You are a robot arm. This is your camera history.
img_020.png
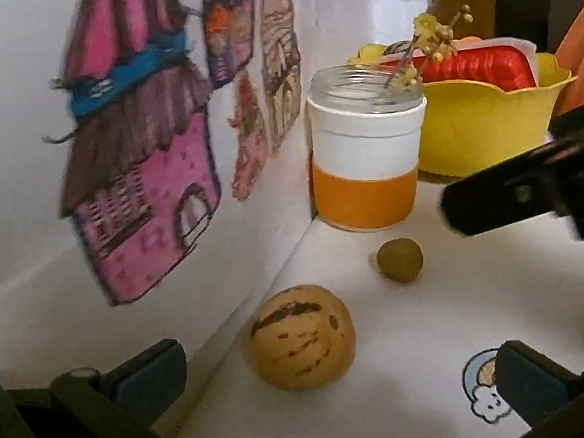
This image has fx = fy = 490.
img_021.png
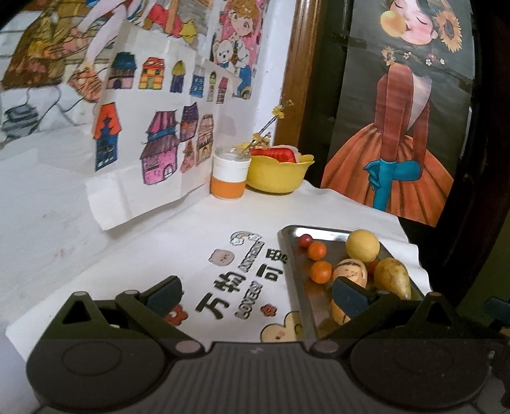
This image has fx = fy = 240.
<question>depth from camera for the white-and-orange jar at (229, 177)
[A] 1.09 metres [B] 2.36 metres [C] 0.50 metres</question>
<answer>C</answer>
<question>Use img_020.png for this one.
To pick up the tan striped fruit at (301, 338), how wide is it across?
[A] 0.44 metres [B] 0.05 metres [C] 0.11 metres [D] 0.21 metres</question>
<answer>B</answer>
